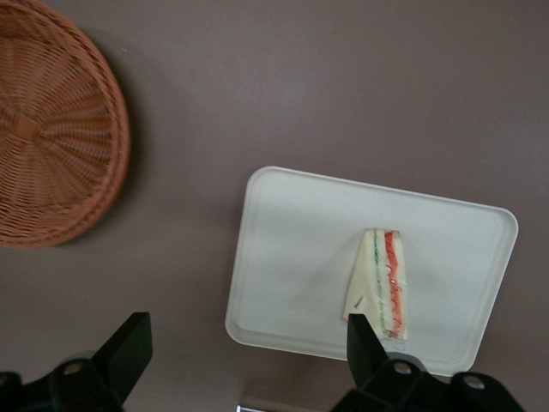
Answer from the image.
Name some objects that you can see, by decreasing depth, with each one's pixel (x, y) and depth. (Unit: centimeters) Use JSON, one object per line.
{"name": "white plastic tray", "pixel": [300, 234], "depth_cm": 46.7}
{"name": "brown wicker basket", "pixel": [64, 134], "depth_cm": 42.5}
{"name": "sandwich", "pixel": [377, 287], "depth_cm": 41.6}

